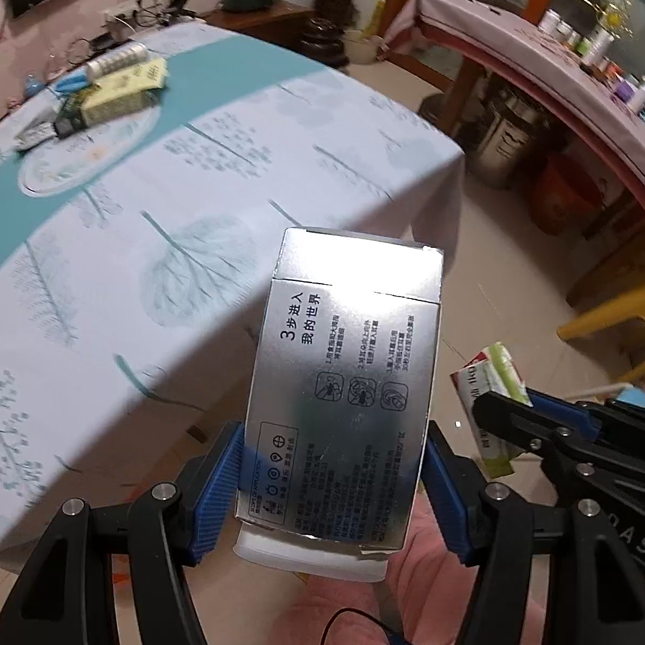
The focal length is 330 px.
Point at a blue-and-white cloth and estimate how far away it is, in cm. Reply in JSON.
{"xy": [180, 224], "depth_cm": 24.3}
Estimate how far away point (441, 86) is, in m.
1.651
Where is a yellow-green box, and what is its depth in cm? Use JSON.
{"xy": [126, 100], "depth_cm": 27.2}
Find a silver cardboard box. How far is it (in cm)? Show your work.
Location: (347, 386)
Edges: (249, 391), (427, 415)
Apparent span = sqrt((427 - 249)^2 + (415 - 391)^2) = 180 px
Physical span ≈ 6.3 cm
Depth = focal length * physical span / apparent span = 330 * 6.3 / 180 = 11.6 cm
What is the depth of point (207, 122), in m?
0.294
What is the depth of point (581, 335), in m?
1.033
